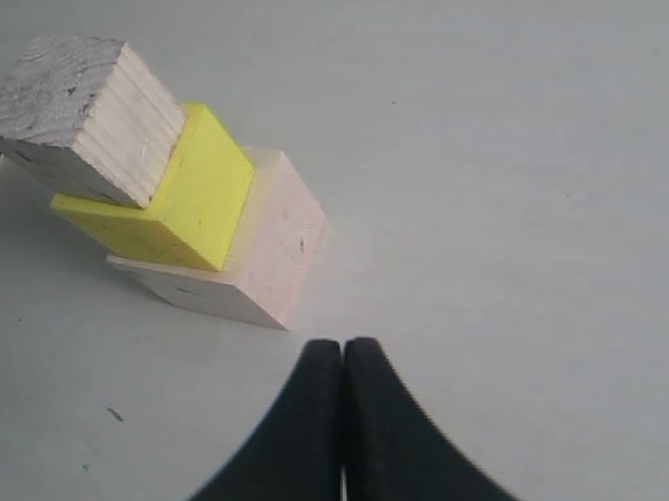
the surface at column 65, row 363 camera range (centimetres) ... 43.1
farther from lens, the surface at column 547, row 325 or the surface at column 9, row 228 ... surface at column 9, row 228
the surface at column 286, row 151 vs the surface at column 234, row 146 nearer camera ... surface at column 234, row 146
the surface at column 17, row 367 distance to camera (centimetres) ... 44.1
